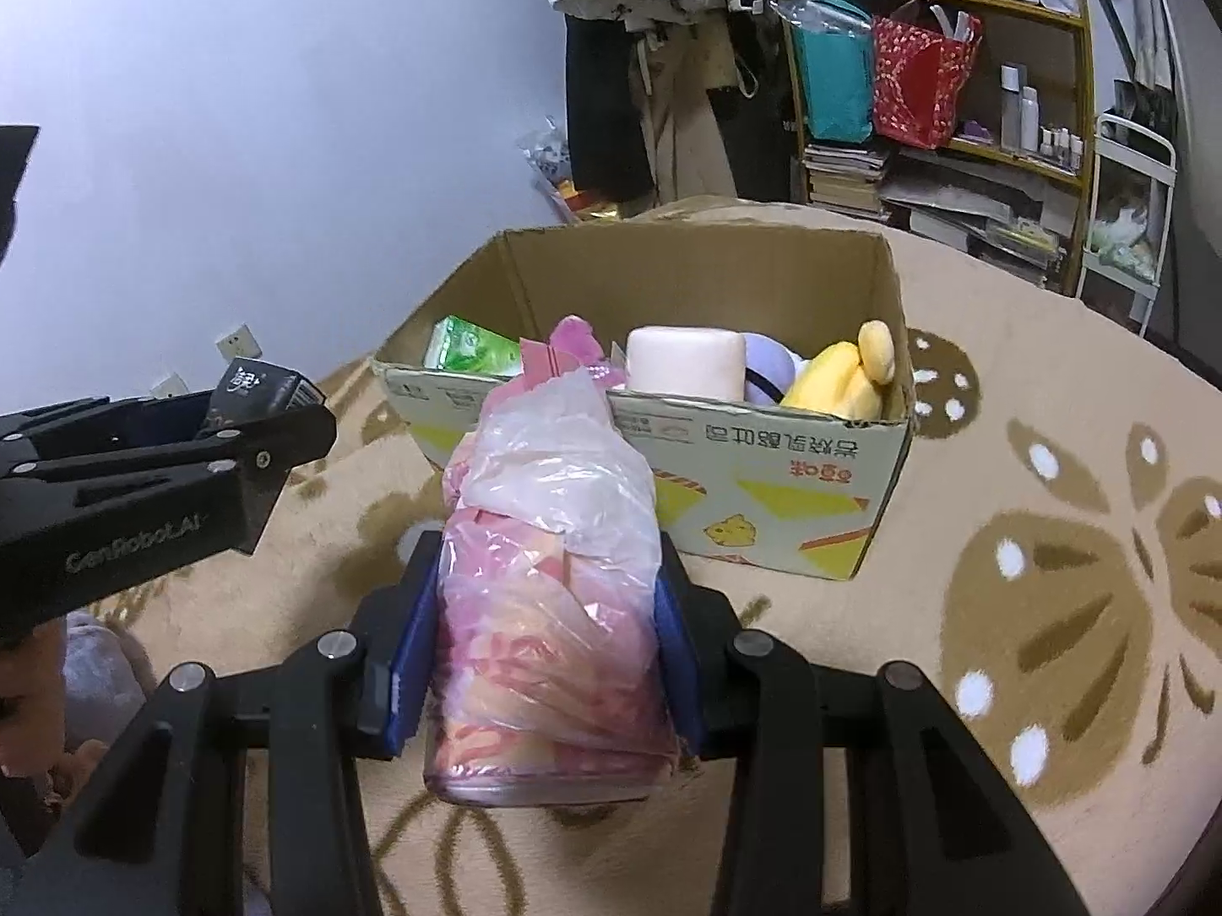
**Question:** Width of the pink plastic-wrapped pack near (548, 695) please. Answer in metres.
**Answer:** 0.046

**Question:** What's the z-distance of the cardboard box near (783, 490) from the camera, in metres?
**Answer:** 0.186

**Question:** For the pink plastic-wrapped pack near (548, 695) and the yellow plush near (844, 382), which is farther from the camera?
**Answer:** yellow plush

